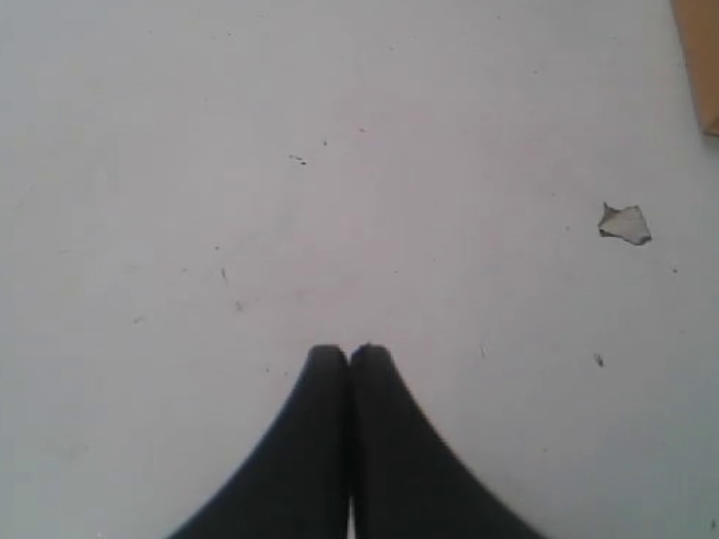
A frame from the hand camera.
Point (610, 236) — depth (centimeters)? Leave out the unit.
31.4

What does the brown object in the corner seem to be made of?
It looks like cardboard or wood, but too little of it shows to be sure.

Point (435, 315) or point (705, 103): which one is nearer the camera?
point (435, 315)

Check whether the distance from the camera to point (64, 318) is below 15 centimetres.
No.

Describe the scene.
A pale, worn surface with scattered dark marks and a larger chipped patch on the right fills most of the view. Two dark gripper fingers reach in from the bottom, close together. Part of a brown object shows at the top right corner.

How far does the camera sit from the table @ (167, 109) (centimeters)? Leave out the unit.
34.1

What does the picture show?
It shows a dark gripper over a scuffed, whitish surface that is mostly empty, with the edge of a brown object in one corner.

